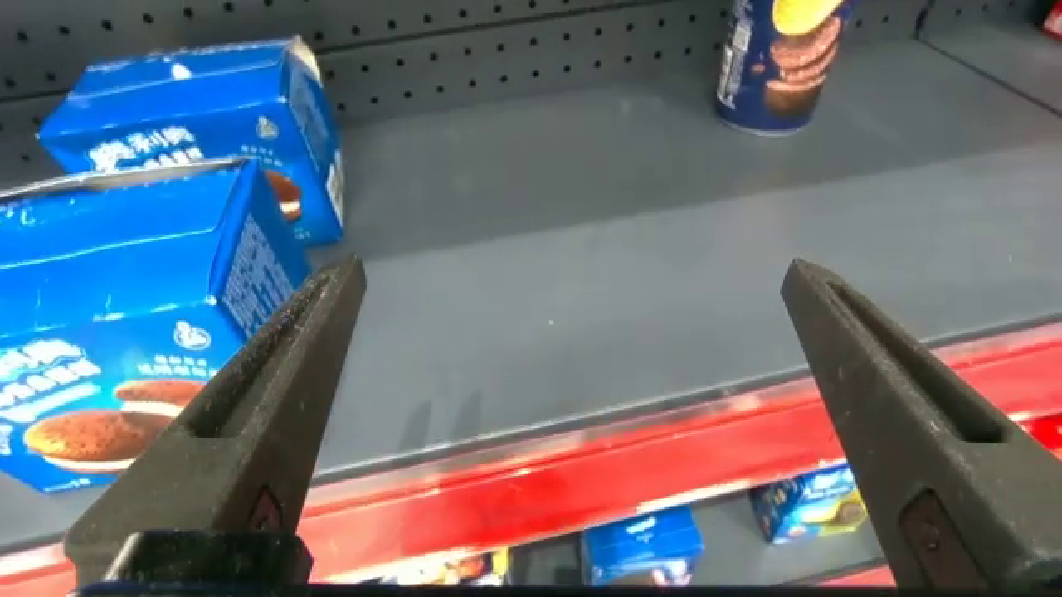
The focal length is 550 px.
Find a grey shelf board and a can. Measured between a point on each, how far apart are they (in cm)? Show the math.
Grey shelf board: pixel (581, 226), depth ≈ 30.8 cm
Can: pixel (780, 52), depth ≈ 32.7 cm
Offset in the image plane ≈ 16.1 cm
Depth offset = 32.7 − 30.8 = 1.9 cm
Straight-line distance = √(offset in the image plane² + depth offset²) = √(16.1² + 1.9²) = 16.2 cm
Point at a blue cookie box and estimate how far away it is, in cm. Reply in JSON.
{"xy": [153, 259], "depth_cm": 17.6}
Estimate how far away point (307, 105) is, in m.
0.299
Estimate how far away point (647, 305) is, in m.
0.264
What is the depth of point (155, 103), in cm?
26.9
